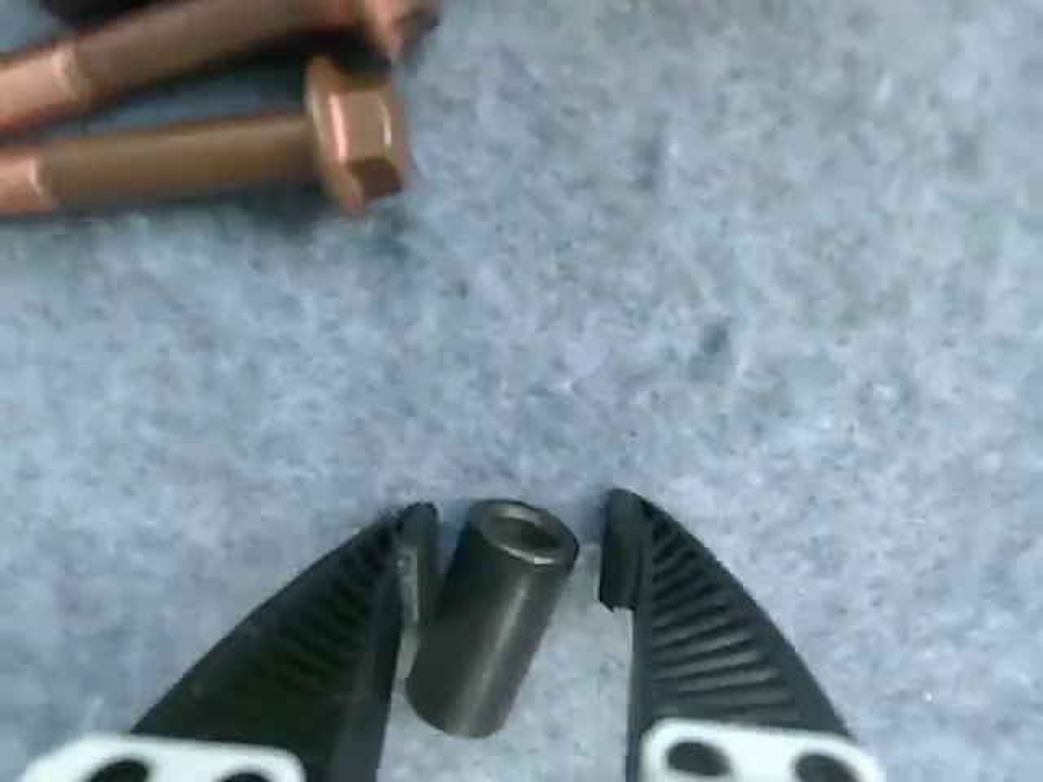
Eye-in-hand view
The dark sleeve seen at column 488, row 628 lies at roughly 11 centimeters from the camera.
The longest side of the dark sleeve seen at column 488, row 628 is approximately 4 centimeters.
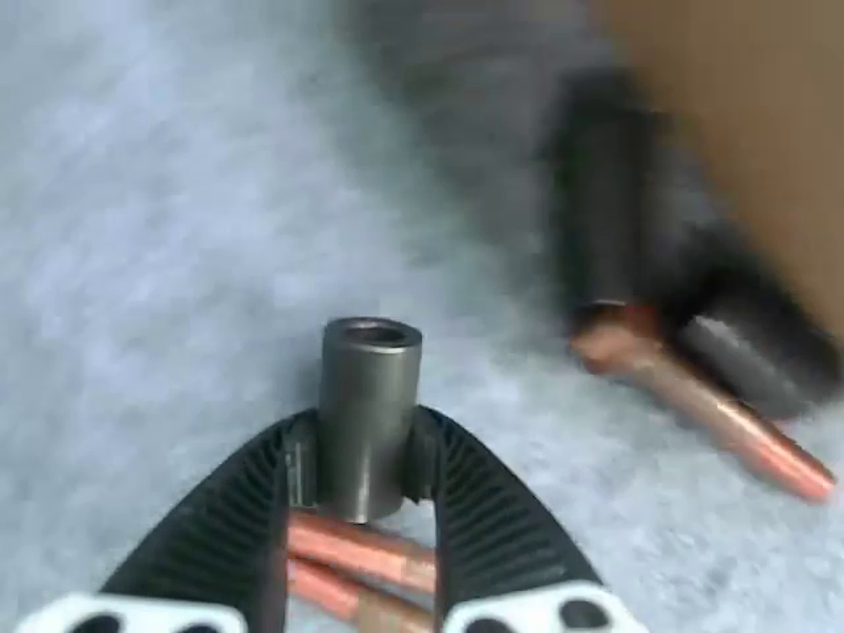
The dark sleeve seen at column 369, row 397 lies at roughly 11 centimeters from the camera.
